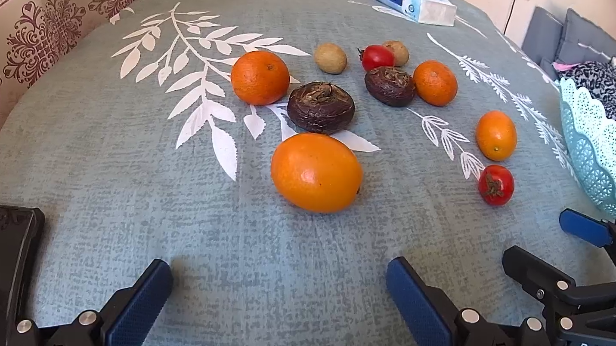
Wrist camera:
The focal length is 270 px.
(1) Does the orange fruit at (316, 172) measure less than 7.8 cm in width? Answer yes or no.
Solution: yes
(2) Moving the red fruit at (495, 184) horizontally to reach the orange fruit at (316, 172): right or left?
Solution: left
